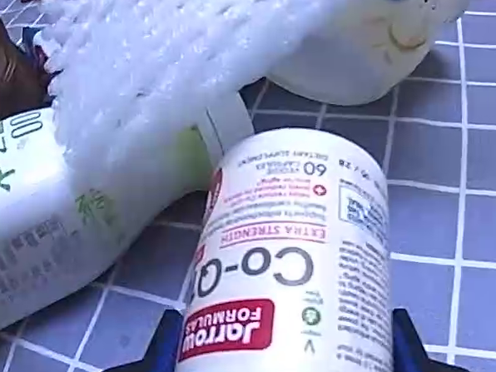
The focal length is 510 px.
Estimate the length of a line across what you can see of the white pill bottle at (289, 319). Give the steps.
Physical size ~ 4.1 cm
Opposite edges: (186, 310), (389, 328)
Size in pixels = sqrt((389 - 186)**2 + (328 - 310)**2) = 204 px
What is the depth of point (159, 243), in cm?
16.0
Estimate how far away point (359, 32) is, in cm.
14.3
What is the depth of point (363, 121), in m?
0.177
